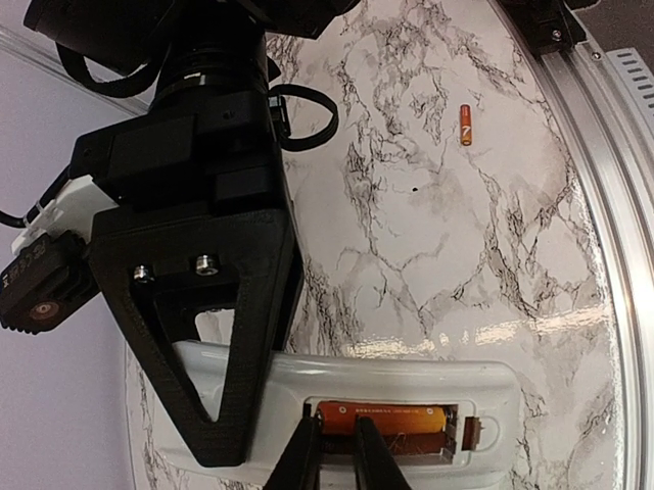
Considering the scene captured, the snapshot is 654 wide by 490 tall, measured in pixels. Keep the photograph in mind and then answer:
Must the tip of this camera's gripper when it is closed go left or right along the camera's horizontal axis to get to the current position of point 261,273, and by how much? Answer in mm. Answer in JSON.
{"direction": "left", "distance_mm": 21}

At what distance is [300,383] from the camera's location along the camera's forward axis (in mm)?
103

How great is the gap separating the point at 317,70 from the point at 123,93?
366 millimetres

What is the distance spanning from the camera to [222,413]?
0.091m

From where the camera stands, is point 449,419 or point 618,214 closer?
point 449,419

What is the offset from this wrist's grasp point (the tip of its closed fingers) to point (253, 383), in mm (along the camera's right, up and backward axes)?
(-24, 15, -1)

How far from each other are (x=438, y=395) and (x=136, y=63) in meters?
0.172

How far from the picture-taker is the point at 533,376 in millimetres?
227

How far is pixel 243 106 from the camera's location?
0.084 m

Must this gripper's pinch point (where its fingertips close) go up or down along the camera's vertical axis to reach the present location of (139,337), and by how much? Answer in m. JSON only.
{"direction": "up", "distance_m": 0.027}

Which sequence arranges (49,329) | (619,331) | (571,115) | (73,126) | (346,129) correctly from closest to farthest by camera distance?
1. (49,329)
2. (619,331)
3. (571,115)
4. (346,129)
5. (73,126)

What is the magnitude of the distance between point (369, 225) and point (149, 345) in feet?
0.878

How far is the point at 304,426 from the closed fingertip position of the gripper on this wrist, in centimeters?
1.4

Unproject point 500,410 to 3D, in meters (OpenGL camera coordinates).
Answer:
(0.056, -0.054, -0.099)

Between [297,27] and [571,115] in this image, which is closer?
[297,27]

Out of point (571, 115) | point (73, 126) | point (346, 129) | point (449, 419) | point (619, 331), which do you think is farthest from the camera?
point (73, 126)

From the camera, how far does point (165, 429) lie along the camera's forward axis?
9.9cm

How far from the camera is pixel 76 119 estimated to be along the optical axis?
552 millimetres

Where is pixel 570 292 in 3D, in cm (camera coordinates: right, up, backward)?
(18.7, -3.2, -22.7)

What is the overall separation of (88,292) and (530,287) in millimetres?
293

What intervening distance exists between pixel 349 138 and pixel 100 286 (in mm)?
331

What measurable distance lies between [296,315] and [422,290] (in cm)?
13.7

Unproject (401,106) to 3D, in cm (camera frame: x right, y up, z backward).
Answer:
(7.4, 15.9, -35.1)

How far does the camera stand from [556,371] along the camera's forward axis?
0.219 m

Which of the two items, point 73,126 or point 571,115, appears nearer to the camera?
point 571,115

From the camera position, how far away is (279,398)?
0.101 m

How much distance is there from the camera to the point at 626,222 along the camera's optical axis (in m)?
0.210
